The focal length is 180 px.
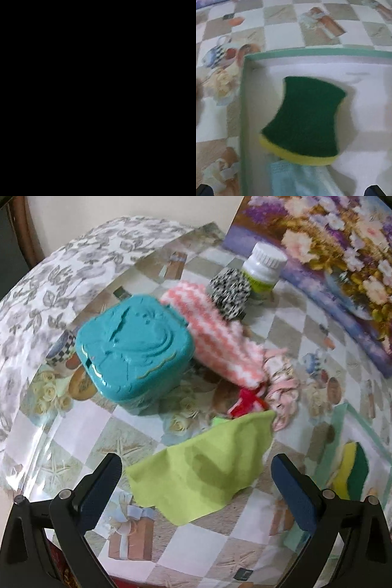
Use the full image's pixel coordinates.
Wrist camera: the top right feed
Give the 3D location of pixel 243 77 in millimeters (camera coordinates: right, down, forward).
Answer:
(-63, -28, 223)

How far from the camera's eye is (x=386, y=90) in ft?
0.791

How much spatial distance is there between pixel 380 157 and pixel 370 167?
19 millimetres

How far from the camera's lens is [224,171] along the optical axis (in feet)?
0.627

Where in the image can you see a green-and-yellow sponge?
(307, 120)

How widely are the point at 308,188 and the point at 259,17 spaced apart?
12.19 inches

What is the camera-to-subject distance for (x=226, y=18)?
1.085 ft

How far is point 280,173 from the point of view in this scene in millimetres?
168

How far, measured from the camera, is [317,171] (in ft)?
0.580

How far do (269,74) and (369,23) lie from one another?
232mm

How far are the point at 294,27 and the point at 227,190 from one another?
0.907 ft

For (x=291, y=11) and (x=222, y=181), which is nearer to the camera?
(x=222, y=181)

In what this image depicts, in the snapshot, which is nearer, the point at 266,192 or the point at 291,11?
the point at 266,192

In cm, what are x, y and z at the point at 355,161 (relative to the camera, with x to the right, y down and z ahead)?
(7.3, 7.2, 19.3)

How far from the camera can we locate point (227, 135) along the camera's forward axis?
0.699ft

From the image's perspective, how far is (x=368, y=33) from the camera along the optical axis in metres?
0.304

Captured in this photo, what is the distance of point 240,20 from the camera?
0.323 meters

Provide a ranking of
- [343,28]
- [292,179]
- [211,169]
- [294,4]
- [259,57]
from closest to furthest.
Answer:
[292,179], [211,169], [259,57], [343,28], [294,4]
